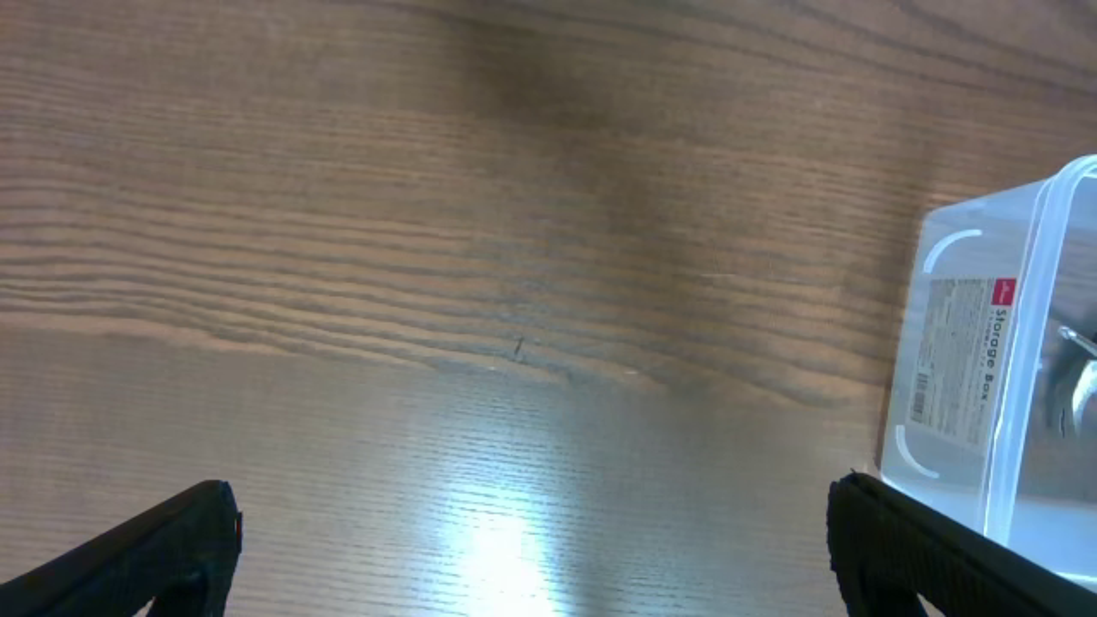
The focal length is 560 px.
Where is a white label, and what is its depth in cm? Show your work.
Location: (969, 311)
Endpoints: (946, 437), (976, 278)
Size in the image = √((976 - 946)² + (437 - 278)²) = 162 px
True size ≈ 7.5 cm
Distance from the camera = focal length × true size / size in the image = 560 × 7.5 / 162 = 25.9 cm
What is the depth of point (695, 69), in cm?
31.1
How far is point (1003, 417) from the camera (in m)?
0.22
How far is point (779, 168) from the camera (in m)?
0.32
